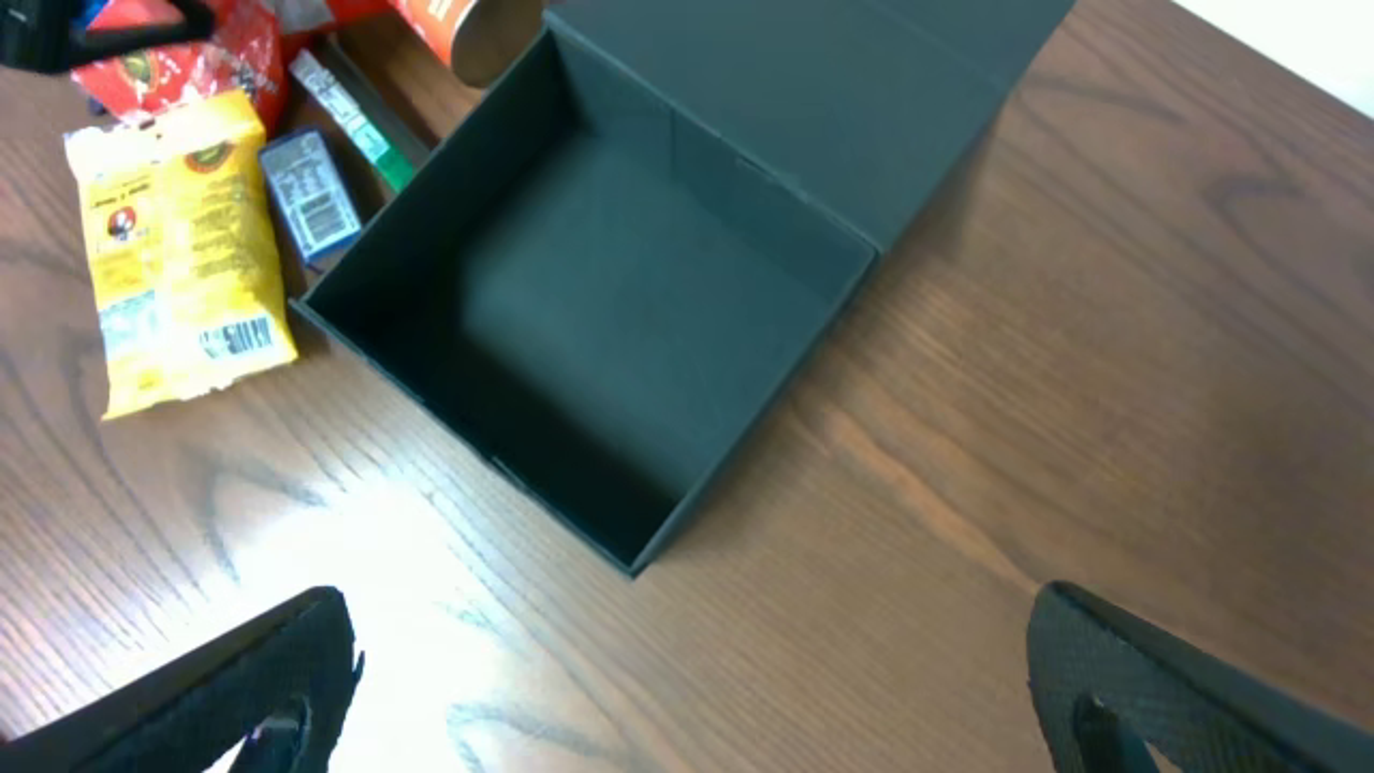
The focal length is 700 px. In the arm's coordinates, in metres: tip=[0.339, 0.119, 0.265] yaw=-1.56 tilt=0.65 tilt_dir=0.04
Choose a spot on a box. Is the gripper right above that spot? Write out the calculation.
Box: pixel (593, 288)
Where the gripper would land: (694, 564)
Offset right in the picture: about -0.055 m
Offset up in the picture: about 0.150 m
Picture right, in the arm's axes = (cos(yaw), sin(yaw)) = (cos(-1.56), sin(-1.56)) = (0.011, -1.000)
Picture up, in the arm's axes = (-sin(yaw), cos(yaw)) = (1.000, 0.011)
Move = offset right * picture right + offset up * picture up = -0.055 * (0.011, -1.000) + 0.150 * (1.000, 0.011) = (0.149, 0.057) m
Goal = tip + move = (0.339, 0.119) + (0.149, 0.057) = (0.488, 0.176) m
Distance to move = sqrt(0.149^2 + 0.057^2) = 0.160 m
Lined up (within 0.02 m)? 0.160 >= 0.02, so no
